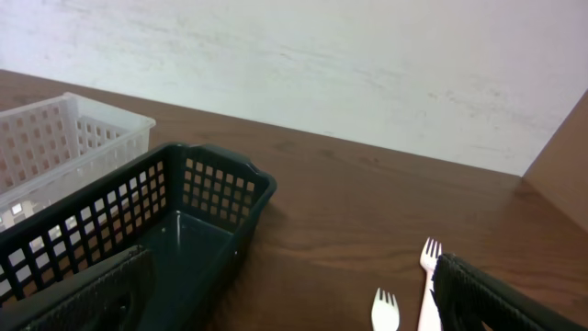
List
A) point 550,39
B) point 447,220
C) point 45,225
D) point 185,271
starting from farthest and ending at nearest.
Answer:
point 550,39, point 447,220, point 185,271, point 45,225

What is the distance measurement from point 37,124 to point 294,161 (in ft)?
1.118

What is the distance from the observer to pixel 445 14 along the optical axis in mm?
510

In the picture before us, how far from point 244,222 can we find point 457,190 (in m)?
0.455

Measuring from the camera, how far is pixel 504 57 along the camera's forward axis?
543 millimetres

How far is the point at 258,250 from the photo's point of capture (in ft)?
1.071

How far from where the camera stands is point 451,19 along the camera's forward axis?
514 millimetres

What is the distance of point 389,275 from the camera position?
1.099 feet

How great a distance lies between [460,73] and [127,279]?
63.6 centimetres

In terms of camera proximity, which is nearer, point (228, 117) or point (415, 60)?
point (415, 60)

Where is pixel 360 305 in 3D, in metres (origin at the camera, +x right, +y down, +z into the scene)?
(0.068, 0.139, 0.293)

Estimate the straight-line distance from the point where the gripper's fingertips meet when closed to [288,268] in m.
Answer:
0.232

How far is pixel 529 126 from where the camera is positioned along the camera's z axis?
0.611 meters

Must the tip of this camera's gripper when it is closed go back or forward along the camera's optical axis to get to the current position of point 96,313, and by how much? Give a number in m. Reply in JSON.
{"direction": "back", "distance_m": 0.025}

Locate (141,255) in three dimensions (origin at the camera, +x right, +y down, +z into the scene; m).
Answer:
(-0.045, 0.027, 0.088)

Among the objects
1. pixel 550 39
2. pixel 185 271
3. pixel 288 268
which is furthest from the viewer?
pixel 550 39

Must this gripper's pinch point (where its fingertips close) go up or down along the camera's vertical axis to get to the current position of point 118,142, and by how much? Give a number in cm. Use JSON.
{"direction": "up", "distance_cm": 5.7}

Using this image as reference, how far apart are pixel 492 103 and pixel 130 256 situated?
691 millimetres

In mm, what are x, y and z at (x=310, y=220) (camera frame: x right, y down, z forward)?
(24, 73, 388)

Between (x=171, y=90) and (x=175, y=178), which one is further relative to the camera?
(x=171, y=90)

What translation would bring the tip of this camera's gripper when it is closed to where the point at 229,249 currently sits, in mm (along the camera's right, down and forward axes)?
(-46, 29, 128)

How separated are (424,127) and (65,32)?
71.5 centimetres

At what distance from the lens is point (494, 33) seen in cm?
52.4

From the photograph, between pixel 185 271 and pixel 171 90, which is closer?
pixel 185 271

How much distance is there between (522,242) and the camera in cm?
44.7

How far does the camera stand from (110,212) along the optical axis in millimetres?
250

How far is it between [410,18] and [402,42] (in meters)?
0.040
